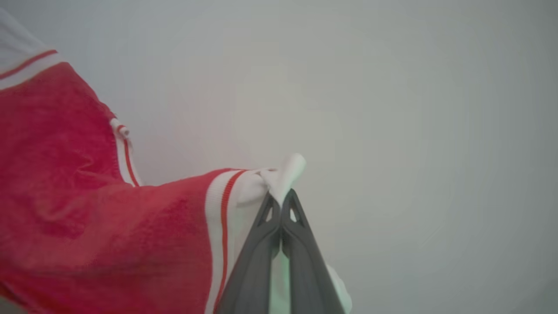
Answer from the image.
estimated depth of the surface at (291, 22) = 27.2 centimeters.
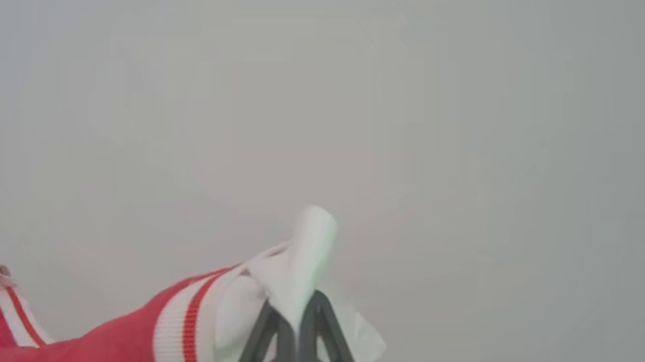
estimated depth of the surface at (253, 196) = 45.5 centimeters.
